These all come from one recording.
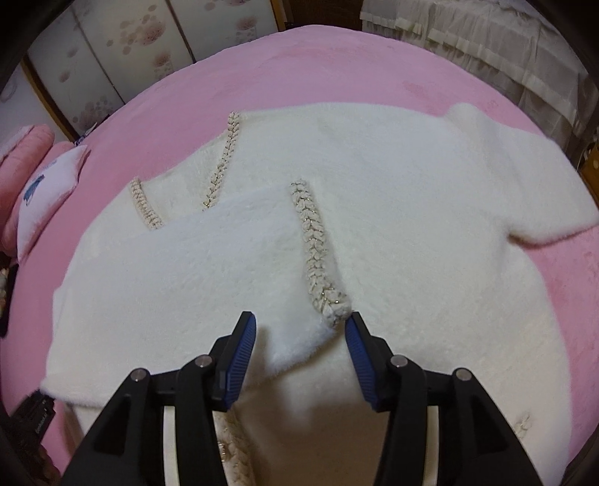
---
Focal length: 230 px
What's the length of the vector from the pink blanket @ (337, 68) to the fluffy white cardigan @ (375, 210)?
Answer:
13.2 inches
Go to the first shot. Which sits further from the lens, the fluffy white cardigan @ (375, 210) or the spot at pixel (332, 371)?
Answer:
The fluffy white cardigan @ (375, 210)
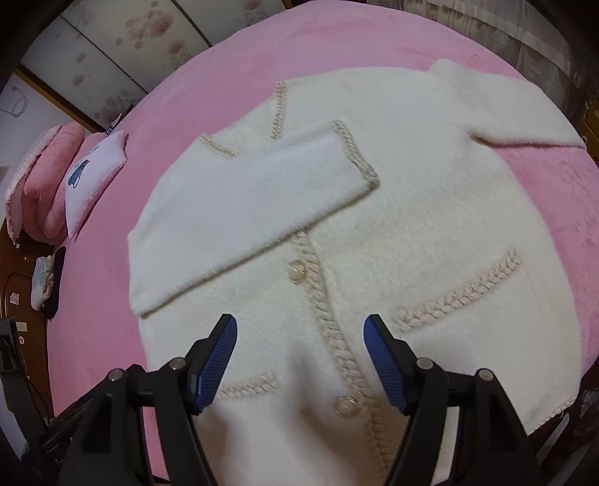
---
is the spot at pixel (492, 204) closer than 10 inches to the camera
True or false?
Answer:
True
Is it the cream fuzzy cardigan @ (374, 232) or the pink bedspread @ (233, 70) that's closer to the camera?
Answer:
The cream fuzzy cardigan
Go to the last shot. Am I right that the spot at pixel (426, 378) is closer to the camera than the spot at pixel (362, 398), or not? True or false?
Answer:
True
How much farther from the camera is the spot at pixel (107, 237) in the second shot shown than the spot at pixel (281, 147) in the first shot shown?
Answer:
8.4 inches
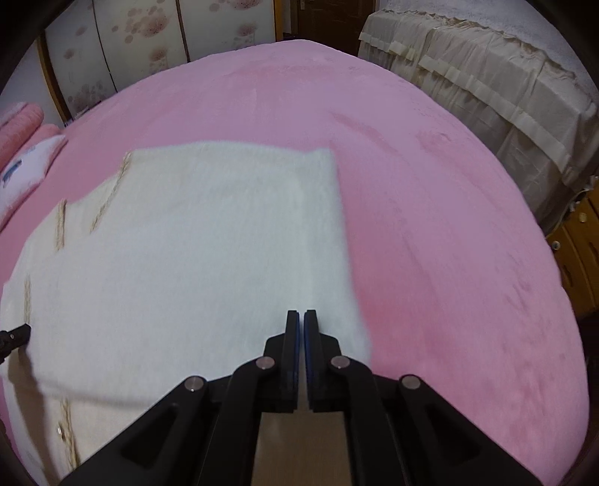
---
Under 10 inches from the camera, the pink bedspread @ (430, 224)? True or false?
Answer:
True
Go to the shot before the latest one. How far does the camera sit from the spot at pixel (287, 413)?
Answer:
6.5 inches
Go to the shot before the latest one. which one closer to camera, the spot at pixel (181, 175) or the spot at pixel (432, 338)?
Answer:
The spot at pixel (432, 338)
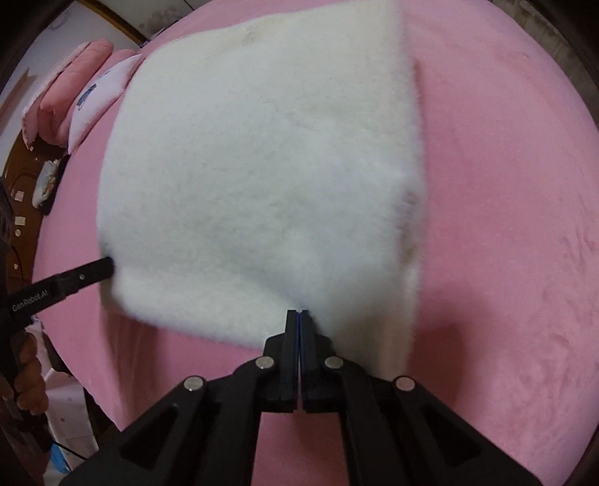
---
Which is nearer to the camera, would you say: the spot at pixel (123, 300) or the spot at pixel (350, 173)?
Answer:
The spot at pixel (350, 173)
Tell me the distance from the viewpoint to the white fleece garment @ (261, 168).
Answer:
5.1 inches
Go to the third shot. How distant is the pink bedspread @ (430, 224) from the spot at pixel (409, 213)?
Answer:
0.7 inches
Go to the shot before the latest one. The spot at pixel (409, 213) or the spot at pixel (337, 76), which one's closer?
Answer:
The spot at pixel (409, 213)
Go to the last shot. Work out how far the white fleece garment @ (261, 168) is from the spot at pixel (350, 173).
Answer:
2.1 inches
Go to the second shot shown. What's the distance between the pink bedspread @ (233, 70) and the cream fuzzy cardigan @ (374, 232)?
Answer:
23.3 inches
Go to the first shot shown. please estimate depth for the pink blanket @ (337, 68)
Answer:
11.6 inches
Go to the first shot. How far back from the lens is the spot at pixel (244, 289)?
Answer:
5.5 inches
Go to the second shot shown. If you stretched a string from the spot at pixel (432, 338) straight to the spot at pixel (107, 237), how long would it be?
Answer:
24.8 inches
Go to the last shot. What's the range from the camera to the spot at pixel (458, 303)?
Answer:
3.5 inches
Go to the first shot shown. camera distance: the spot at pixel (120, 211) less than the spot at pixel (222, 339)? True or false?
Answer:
False
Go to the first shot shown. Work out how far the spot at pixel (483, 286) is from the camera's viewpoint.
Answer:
4.3 inches
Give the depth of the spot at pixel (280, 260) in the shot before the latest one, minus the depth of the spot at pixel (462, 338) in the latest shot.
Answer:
1.8 inches
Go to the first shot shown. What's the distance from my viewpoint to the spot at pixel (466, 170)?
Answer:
5.7 inches
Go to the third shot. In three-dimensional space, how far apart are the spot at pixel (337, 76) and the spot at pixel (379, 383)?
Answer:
18.1 inches
